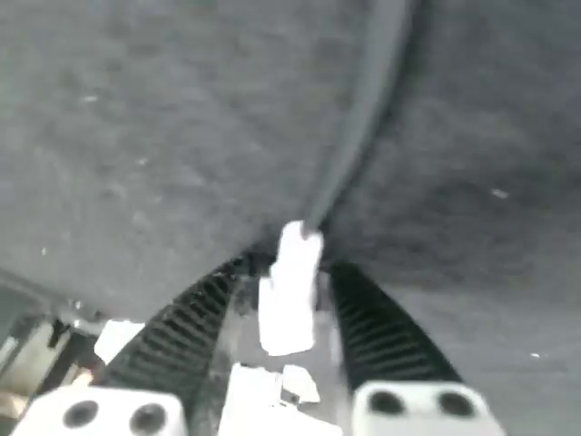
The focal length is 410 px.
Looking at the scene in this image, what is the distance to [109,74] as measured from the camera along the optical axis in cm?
8.5

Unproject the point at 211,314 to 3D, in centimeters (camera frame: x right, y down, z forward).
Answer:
(-1.8, 2.6, 10.3)

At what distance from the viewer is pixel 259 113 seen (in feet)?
0.272

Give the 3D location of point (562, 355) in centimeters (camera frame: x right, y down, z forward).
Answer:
(8.8, 4.5, 13.0)

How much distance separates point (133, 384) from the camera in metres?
0.083

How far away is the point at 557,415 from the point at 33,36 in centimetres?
22.3

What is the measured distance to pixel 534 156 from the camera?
0.245 feet

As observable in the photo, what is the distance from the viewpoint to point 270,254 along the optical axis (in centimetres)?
12.4

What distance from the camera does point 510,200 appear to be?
85 millimetres

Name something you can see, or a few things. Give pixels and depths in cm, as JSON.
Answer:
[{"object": "white two-prong plug", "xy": [290, 294], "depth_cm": 11.7}]

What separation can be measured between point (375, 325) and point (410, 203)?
0.101ft

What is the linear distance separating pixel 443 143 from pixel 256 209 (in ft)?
0.166

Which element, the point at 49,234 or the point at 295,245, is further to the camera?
the point at 49,234

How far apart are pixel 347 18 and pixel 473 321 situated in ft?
0.336

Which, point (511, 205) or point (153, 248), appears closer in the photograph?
point (511, 205)

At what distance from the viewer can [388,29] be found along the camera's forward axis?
0.063 metres

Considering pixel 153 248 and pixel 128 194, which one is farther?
pixel 153 248

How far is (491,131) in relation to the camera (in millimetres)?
73
